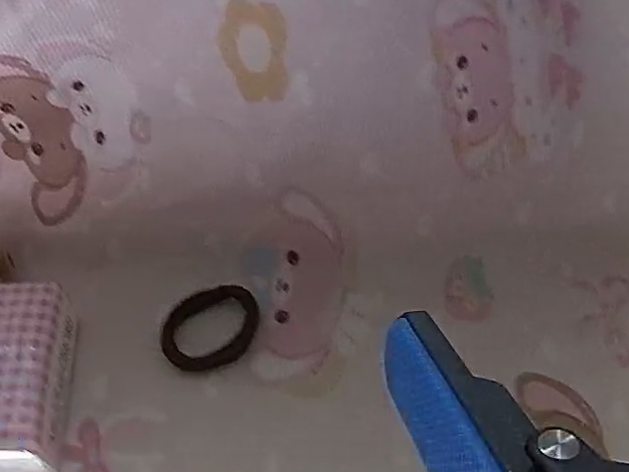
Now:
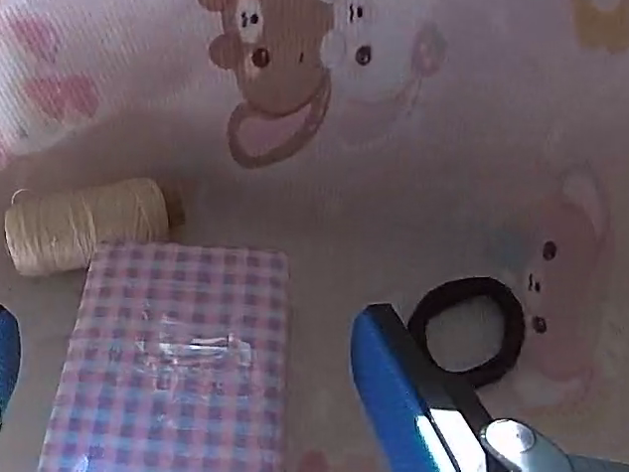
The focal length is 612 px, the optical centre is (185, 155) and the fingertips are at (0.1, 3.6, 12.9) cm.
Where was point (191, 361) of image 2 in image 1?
out of view
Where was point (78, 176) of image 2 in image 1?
out of view
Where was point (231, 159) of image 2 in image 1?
[38, 221]
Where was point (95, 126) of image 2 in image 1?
out of view
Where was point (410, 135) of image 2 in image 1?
[144, 188]
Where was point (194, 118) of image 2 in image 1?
[10, 196]
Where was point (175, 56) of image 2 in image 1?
out of view
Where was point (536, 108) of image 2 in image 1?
[230, 154]
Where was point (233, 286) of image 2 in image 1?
[16, 307]
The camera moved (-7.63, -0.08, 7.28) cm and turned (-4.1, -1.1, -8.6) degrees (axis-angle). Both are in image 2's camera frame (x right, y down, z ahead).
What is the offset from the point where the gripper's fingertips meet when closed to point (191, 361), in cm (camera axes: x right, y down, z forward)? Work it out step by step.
Same point in image 1: out of view, so can't triangulate
Depth by eye ≈ 13.4 cm
Right of the camera ≈ 0.1 cm
Down from the camera ≈ 4.7 cm
Offset = (right, down, depth) − fingertips = (0.1, 4.7, 13.4) − (0.1, 3.6, 12.9) = (0.0, 1.1, 0.5) cm
Would closing now pinch that exact spot? maybe
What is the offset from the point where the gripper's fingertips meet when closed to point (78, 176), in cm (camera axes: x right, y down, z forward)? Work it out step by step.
Same point in image 1: out of view, so can't triangulate
Depth by eye ≈ 19.1 cm
Right of the camera = (x − centre x) × depth ÷ focal length = (78 − 185) × 19.1 ÷ 612 = -3.3 cm
Down from the camera = (y − centre y) × depth ÷ focal length = (176 − 155) × 19.1 ÷ 612 = 0.7 cm
Offset = (right, down, depth) − fingertips = (-3.3, 0.7, 19.1) − (0.1, 3.6, 12.9) = (-3.4, -2.9, 6.2) cm
Would closing now pinch that exact spot? no
